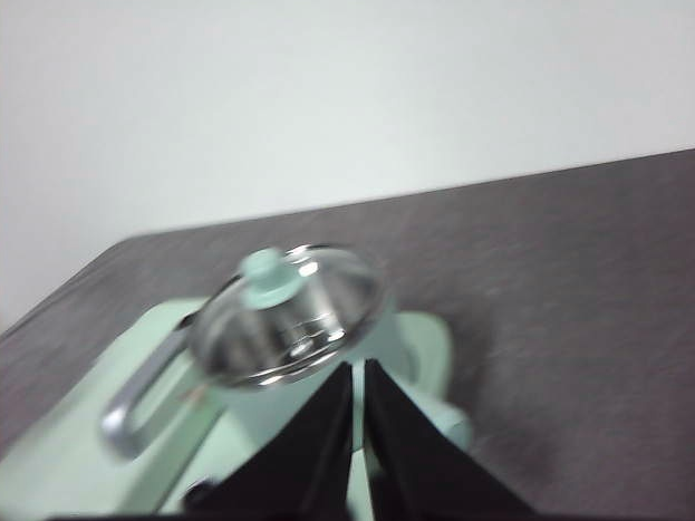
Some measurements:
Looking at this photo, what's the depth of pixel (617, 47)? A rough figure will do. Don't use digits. sixty-one centimetres
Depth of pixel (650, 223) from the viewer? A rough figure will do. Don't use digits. fifty-four centimetres
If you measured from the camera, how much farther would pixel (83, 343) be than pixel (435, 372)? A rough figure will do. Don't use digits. thirty-five centimetres
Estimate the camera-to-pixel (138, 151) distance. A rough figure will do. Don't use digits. ninety-five centimetres
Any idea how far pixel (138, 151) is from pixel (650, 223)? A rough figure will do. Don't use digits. eighty-four centimetres
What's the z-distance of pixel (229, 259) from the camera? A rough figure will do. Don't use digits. eighty-three centimetres
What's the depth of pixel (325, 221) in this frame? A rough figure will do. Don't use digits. eighty-three centimetres
